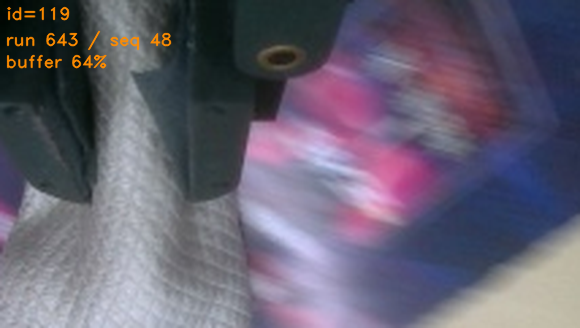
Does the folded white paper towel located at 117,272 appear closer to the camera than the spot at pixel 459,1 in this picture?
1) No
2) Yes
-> 2)
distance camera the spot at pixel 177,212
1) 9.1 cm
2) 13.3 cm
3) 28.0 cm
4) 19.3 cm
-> 1)
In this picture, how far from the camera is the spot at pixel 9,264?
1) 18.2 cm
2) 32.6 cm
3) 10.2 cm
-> 3)
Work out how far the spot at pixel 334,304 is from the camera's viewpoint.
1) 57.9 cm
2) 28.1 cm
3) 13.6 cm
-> 3)
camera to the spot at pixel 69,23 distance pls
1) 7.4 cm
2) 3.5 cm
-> 1)
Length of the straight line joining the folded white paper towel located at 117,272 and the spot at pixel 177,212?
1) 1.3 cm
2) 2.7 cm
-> 1)
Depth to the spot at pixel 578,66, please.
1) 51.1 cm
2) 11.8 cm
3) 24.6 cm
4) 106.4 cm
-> 2)
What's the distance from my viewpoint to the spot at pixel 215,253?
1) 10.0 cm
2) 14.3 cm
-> 1)
